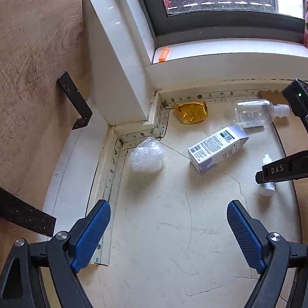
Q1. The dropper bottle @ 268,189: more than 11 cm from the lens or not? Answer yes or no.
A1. yes

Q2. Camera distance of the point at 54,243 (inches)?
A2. approx. 2.6 in

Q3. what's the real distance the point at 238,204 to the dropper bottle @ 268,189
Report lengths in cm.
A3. approx. 15.1 cm

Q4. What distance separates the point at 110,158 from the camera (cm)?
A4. approx. 33.3 cm

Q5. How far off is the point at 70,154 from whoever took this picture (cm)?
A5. approx. 24.0 cm

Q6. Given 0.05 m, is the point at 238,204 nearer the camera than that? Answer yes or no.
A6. no

